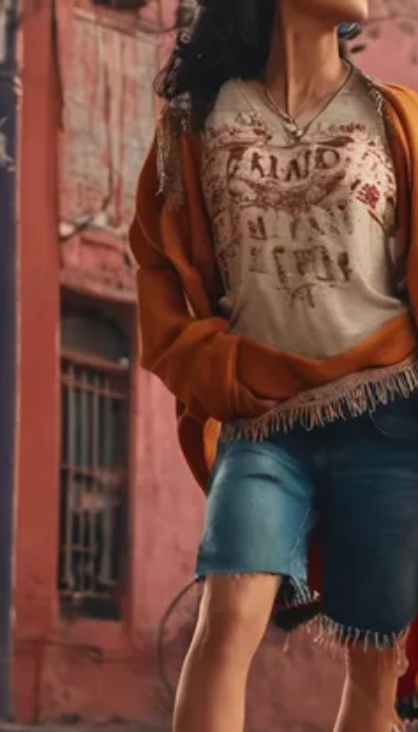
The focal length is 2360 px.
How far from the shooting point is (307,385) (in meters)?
3.95

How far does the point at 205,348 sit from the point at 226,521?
313mm

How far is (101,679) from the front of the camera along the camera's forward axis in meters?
12.1

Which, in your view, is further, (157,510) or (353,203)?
(157,510)

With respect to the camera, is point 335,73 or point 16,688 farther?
point 16,688

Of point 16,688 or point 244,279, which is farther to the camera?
point 16,688

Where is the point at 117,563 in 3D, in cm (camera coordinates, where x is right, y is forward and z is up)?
(-48, 1243, -104)

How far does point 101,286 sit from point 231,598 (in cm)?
884

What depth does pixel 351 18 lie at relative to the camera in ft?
13.8

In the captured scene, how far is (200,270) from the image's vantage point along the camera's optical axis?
4115 millimetres

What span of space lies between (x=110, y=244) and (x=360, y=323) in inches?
342

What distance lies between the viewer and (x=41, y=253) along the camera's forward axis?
12270mm

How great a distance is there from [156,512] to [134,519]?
0.15 meters

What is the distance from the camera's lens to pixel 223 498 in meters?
3.86

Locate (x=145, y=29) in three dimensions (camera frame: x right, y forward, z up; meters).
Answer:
(-0.35, 12.93, 1.84)

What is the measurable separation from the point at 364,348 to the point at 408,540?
34 cm

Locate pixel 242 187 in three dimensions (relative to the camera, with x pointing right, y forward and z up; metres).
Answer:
(0.06, 4.02, 0.30)

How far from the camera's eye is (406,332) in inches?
158

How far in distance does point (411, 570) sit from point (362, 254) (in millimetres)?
546

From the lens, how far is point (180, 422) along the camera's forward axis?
421 centimetres

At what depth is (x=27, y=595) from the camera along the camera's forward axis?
1190 cm
